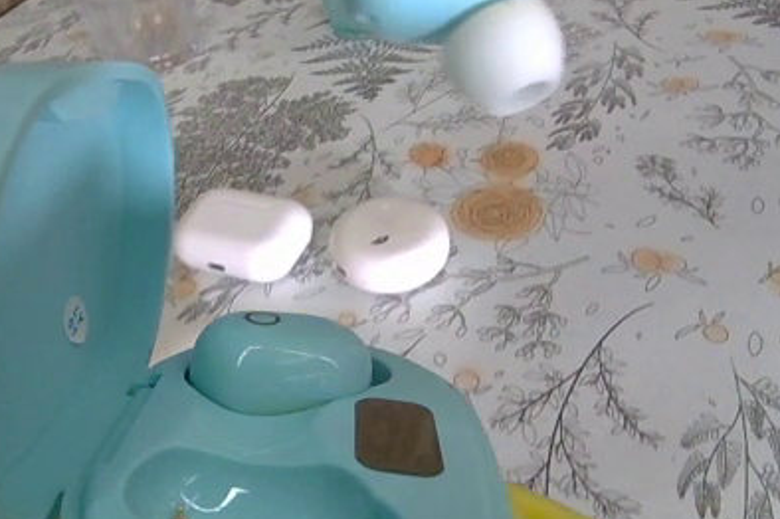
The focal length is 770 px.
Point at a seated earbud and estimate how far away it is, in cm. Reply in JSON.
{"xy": [276, 361], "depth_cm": 8.6}
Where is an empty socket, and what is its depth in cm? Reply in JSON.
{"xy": [246, 510], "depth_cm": 7.0}
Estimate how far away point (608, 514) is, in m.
0.228
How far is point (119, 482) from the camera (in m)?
0.067
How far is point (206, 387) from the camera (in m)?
0.086
